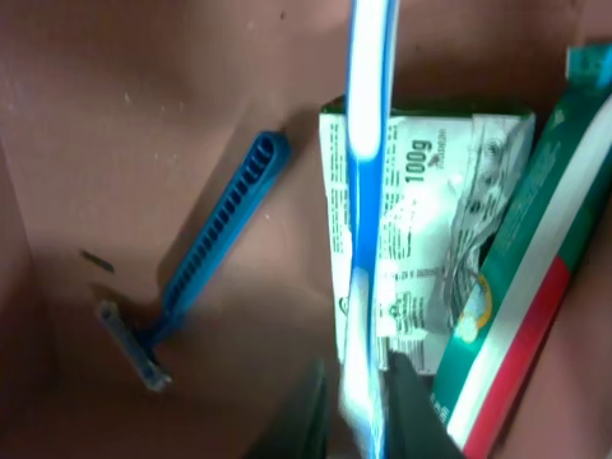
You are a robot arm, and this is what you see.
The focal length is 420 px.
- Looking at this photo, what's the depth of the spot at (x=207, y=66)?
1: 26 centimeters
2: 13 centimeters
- 2
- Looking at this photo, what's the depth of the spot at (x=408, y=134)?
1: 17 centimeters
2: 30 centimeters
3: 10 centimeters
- 3
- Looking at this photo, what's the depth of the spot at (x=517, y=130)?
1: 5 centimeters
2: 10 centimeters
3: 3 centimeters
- 2
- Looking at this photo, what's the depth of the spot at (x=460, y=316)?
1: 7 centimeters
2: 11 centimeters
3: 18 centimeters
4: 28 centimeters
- 2
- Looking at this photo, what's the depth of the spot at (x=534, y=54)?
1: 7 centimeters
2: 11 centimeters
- 2
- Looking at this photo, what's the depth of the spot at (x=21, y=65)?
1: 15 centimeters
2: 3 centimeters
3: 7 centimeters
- 1
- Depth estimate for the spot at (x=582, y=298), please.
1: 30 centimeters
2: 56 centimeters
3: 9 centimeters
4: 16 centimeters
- 3
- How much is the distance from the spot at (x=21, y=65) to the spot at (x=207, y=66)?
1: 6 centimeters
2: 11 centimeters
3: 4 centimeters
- 1
